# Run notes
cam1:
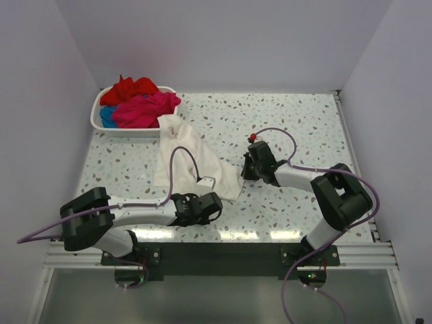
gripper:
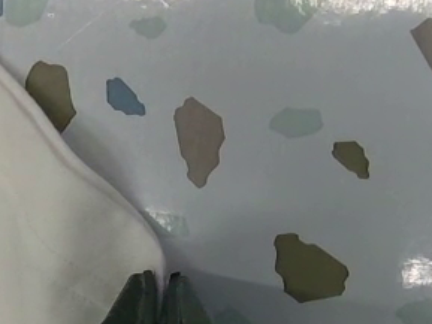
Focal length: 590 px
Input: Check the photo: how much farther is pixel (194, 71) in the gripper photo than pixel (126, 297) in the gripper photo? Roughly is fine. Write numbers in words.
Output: Two centimetres
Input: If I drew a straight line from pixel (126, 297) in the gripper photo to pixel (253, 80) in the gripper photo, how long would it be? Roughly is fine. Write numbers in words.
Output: Six centimetres
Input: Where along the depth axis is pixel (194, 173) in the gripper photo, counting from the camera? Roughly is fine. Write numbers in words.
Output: Fourteen centimetres
